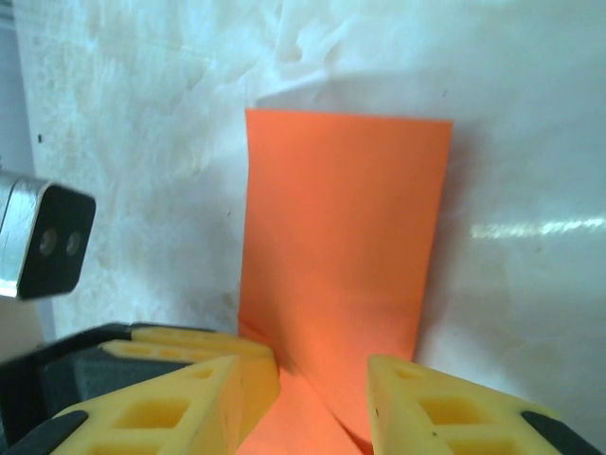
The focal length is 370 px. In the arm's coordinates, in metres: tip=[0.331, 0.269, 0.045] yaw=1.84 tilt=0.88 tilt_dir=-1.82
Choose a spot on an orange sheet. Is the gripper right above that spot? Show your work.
Orange sheet: at (346, 187)
Going straight down, the gripper lands at: (385, 338)
Error right in the image ≈ -0.014 m
Error up in the image ≈ 0.048 m
Image right, in the arm's axes = (cos(yaw), sin(yaw)) = (cos(1.84), sin(1.84)) = (-0.266, 0.964)
Image up, in the arm's axes = (-sin(yaw), cos(yaw)) = (-0.964, -0.266)
Move = error right × image right + error up × image up = -0.014 × (-0.266, 0.964) + 0.048 × (-0.964, -0.266) = (-0.043, -0.026) m
Goal = tip + move = (0.331, 0.269) + (-0.043, -0.026) = (0.288, 0.243) m
Distance to move = √((-0.043)² + (-0.026)²) = 0.050 m
Lined up (within 0.02 m)? 0.050 ≥ 0.02, so no
